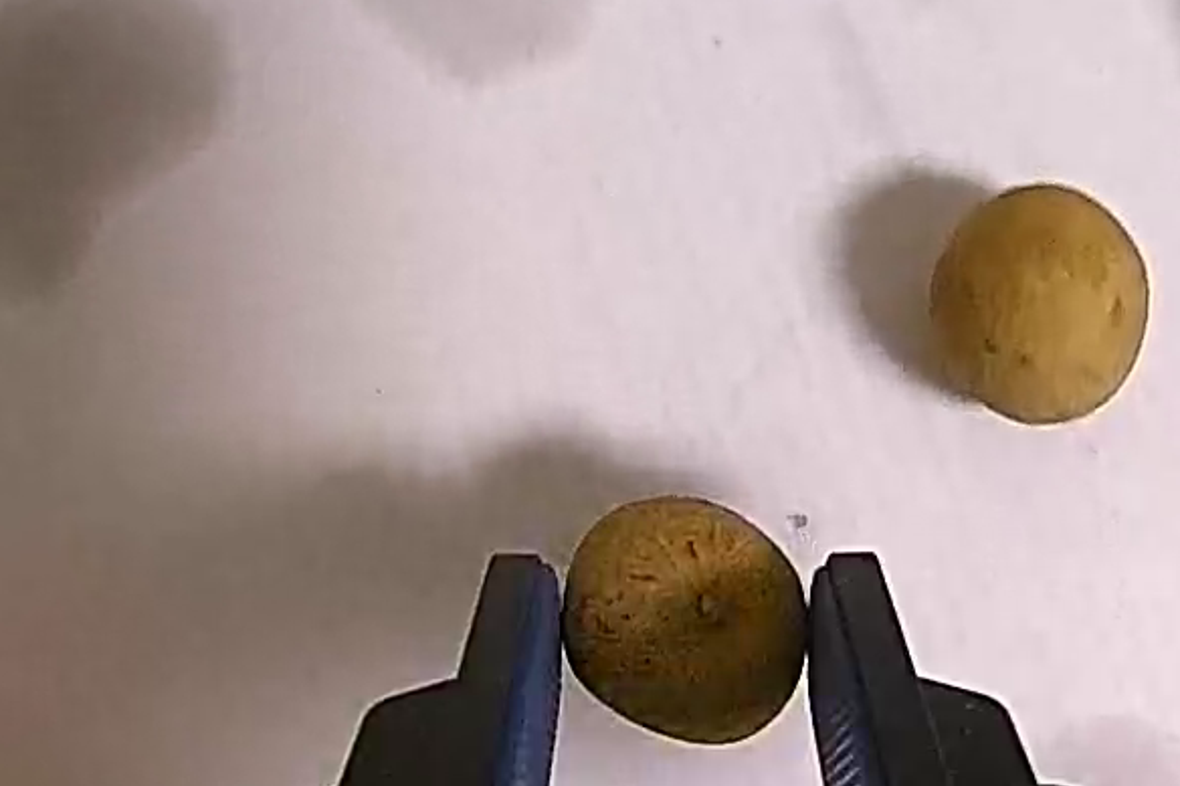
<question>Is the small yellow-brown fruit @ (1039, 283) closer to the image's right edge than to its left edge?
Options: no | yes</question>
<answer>yes</answer>
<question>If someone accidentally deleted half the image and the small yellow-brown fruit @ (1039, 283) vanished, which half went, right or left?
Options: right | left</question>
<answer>right</answer>
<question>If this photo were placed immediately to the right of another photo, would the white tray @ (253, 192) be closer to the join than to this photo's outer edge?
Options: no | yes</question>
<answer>yes</answer>
